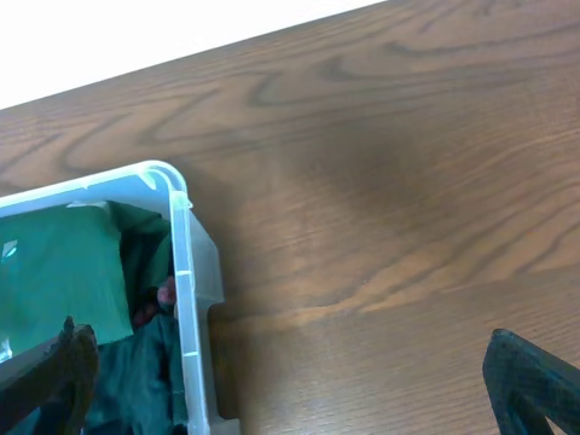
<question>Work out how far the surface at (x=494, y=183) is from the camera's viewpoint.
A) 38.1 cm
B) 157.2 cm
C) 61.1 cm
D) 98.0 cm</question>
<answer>A</answer>
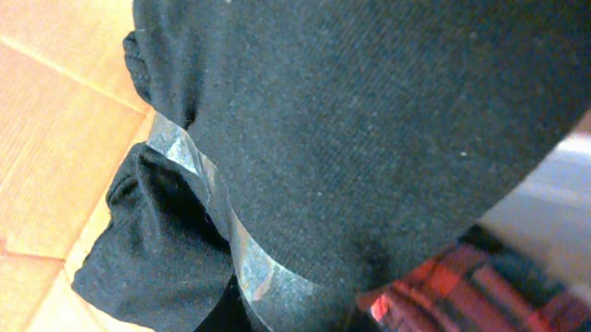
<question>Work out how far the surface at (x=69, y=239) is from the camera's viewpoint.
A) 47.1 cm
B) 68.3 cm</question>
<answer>B</answer>
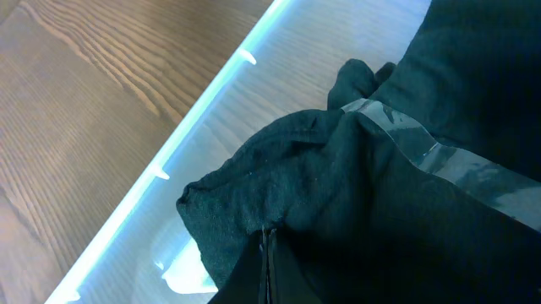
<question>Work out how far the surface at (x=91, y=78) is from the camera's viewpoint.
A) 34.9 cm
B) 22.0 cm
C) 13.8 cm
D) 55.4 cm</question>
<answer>A</answer>
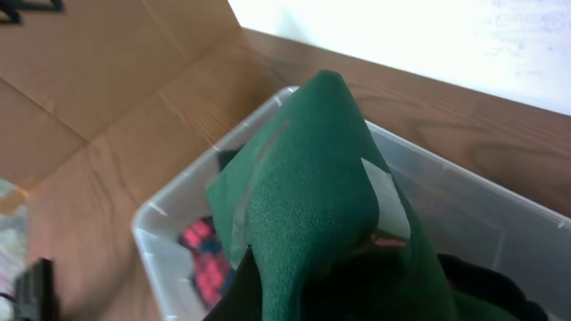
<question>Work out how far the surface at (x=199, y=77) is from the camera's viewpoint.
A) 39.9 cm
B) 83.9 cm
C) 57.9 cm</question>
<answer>B</answer>
